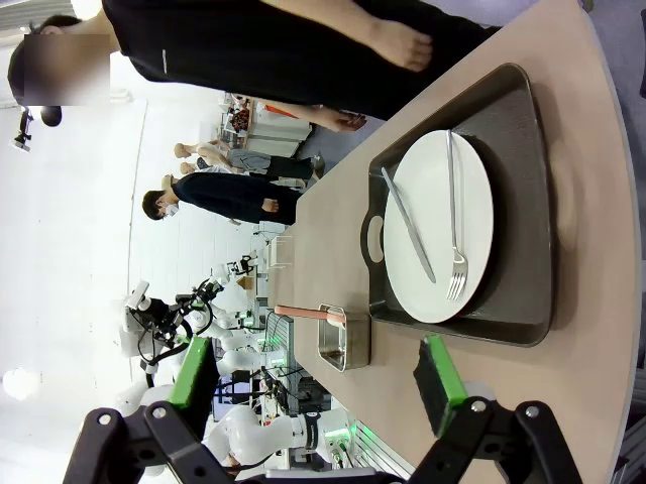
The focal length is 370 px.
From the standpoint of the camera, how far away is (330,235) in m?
0.963

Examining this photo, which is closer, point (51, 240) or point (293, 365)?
point (293, 365)

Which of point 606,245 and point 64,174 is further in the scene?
point 64,174

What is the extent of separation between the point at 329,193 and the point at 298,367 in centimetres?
154.2

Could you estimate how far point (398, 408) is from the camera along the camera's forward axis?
1.877 ft

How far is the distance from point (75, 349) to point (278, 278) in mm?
3306

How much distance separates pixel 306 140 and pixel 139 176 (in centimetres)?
217.3

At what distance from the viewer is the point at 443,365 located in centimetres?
11.8

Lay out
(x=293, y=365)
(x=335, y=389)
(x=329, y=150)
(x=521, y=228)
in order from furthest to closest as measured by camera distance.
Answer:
1. (x=329, y=150)
2. (x=293, y=365)
3. (x=335, y=389)
4. (x=521, y=228)

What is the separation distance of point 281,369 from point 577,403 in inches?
84.54

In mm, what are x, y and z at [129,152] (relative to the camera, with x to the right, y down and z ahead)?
(-2479, -1224, 4106)

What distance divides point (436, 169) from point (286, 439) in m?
0.952

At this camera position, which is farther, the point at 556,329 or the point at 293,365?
the point at 293,365

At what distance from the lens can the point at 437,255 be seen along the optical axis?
477 mm

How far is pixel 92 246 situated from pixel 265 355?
308.1cm

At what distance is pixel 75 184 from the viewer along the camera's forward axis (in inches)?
152.22

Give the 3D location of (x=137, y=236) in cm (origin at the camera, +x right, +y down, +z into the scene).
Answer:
(-231.4, -15.2, 414.5)

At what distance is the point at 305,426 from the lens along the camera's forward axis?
108.4cm

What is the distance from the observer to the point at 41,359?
363.0cm

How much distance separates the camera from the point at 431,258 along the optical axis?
0.495 metres

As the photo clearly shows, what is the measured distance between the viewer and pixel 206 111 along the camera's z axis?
4416 millimetres

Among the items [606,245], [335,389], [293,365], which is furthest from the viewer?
[293,365]

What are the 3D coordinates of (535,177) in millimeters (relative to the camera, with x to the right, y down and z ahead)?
(216, -72, 327)
